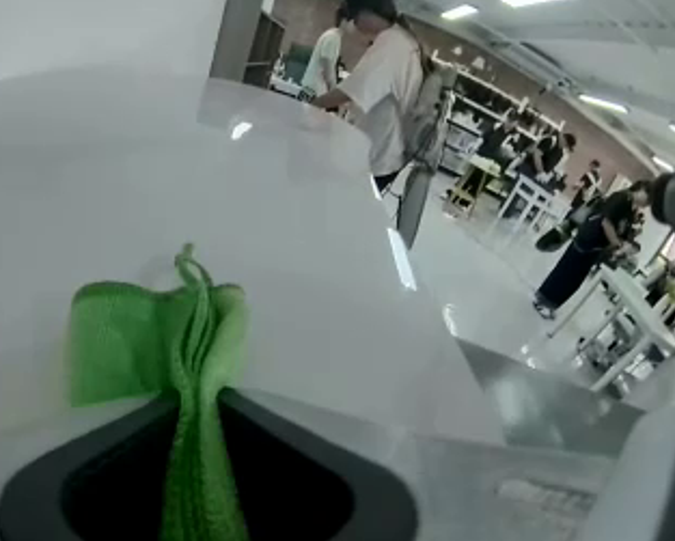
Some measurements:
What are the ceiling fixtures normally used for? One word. Lighting
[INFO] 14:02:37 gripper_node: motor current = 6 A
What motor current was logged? The logged motor current was 6 A.
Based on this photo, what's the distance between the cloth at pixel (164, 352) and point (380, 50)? Best guess: 1457 mm.
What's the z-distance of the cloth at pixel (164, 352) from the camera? 102 mm.
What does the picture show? A dark gripper holds a green cloth over a glossy white surface, with several people working at tables in a large room behind.
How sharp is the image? Soft and somewhat blurry
